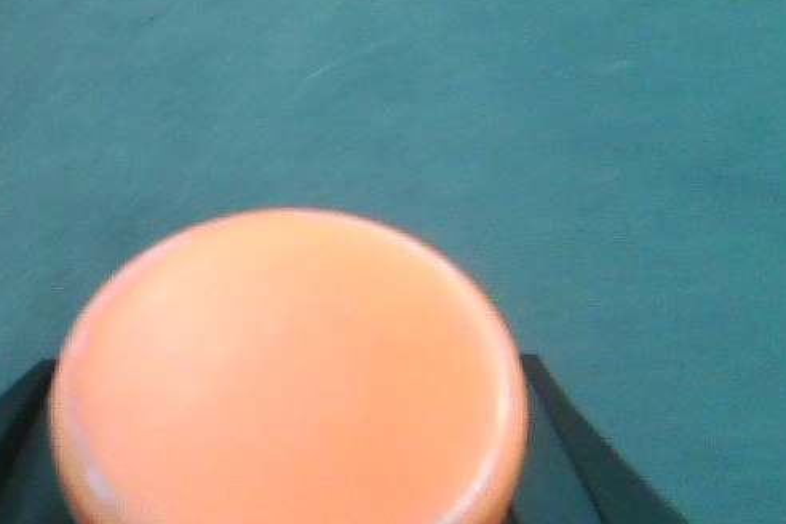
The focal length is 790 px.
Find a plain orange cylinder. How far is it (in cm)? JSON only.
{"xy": [288, 403], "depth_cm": 7.7}
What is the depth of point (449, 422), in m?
0.074
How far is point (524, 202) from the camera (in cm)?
34.1
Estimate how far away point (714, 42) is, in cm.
40.0
